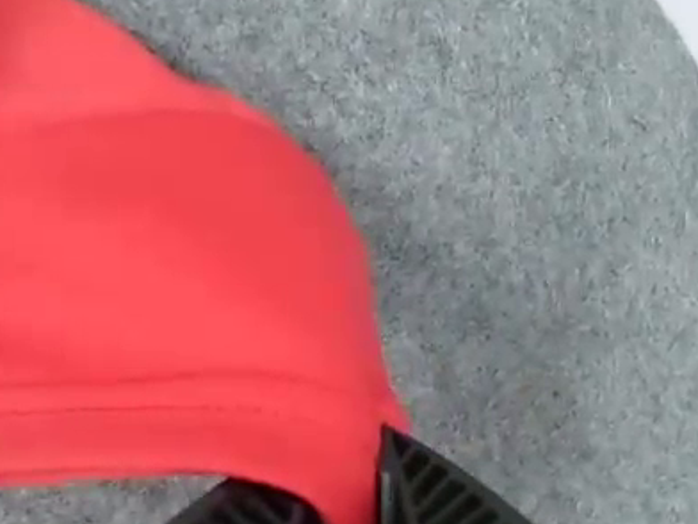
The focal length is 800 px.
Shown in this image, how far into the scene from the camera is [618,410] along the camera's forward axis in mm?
326

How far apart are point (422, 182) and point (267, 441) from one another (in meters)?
0.18

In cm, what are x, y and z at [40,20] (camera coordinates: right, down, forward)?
(-7.5, -5.9, 20.9)

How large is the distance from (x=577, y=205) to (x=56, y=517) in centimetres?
21.7

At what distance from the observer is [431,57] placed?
0.29 meters

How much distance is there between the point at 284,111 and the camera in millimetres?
271

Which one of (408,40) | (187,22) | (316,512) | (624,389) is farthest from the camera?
(624,389)

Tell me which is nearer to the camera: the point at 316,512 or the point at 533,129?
the point at 316,512

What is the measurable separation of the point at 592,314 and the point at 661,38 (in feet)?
0.39

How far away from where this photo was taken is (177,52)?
0.846ft

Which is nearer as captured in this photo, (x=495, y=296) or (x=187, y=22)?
(x=187, y=22)

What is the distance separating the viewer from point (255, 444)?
0.12 meters

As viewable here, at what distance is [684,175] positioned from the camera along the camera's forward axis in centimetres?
33.9

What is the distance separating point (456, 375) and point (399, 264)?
48 millimetres

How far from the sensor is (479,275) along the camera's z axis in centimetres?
30.0

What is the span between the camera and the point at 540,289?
0.31 meters

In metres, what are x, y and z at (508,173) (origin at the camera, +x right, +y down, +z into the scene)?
(0.061, -0.034, 0.304)
